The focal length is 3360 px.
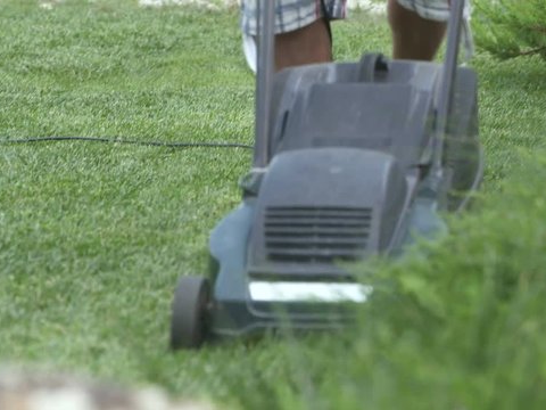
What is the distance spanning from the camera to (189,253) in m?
7.11

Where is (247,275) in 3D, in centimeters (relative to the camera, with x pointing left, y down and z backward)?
(4, 12, -563)

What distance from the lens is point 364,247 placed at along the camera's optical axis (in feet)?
18.3

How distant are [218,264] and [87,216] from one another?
6.83ft

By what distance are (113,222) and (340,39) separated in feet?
21.8

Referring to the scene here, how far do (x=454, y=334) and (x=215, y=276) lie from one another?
5.02 ft

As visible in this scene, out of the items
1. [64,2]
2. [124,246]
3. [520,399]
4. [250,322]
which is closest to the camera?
[520,399]

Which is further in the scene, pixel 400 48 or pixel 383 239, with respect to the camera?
pixel 400 48

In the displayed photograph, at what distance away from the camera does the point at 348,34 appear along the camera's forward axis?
47.9 ft

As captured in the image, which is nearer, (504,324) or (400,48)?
(504,324)

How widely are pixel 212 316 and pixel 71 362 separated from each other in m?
0.39

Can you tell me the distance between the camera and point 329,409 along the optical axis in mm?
3861

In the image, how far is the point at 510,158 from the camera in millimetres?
9033

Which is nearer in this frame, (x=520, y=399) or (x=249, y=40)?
(x=520, y=399)

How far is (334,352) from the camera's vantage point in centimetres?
471

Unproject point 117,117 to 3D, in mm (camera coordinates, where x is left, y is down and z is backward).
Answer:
(492, -276, -10647)

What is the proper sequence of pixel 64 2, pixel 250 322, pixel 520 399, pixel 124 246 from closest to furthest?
pixel 520 399, pixel 250 322, pixel 124 246, pixel 64 2

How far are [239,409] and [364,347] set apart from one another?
0.47 meters

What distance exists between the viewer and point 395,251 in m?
5.65

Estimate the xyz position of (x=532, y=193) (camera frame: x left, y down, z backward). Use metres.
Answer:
(-0.41, -0.02, -5.35)

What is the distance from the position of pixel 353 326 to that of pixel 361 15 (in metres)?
11.2

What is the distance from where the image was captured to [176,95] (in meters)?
11.7

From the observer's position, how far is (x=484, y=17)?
13768 mm
